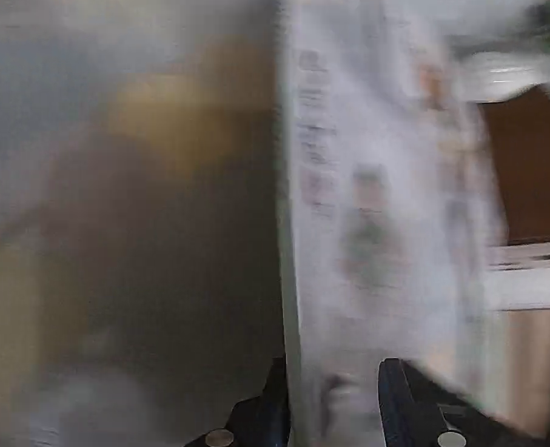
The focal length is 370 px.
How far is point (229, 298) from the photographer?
0.136 m

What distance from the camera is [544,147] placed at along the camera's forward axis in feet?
1.816

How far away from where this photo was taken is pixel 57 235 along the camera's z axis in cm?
9.2

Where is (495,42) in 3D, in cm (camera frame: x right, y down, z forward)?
(38.5, -35.4, 54.7)

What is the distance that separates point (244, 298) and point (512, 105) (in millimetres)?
712

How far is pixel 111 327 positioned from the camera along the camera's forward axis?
0.328ft

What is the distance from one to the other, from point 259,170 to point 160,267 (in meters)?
0.063

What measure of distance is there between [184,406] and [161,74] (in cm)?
11.5

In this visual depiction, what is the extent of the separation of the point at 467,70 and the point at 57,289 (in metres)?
0.657

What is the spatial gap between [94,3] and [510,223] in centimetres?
69.7

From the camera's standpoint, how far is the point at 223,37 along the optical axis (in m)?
0.151

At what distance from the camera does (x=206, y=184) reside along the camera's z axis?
13.6 cm

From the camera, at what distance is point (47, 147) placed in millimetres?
92

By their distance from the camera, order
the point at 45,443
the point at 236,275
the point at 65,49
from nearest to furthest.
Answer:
the point at 45,443
the point at 65,49
the point at 236,275

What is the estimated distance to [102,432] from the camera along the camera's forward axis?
0.291 feet

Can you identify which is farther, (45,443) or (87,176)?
(87,176)

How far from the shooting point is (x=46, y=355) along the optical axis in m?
0.083

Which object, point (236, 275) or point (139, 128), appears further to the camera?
point (236, 275)

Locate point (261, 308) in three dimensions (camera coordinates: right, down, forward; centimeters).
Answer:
(-0.6, 3.4, 14.7)

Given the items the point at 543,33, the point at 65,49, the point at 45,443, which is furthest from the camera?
the point at 543,33

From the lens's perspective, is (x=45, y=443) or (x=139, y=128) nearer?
(x=45, y=443)

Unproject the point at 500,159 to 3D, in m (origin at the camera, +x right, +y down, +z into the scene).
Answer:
(0.423, -0.136, 0.614)
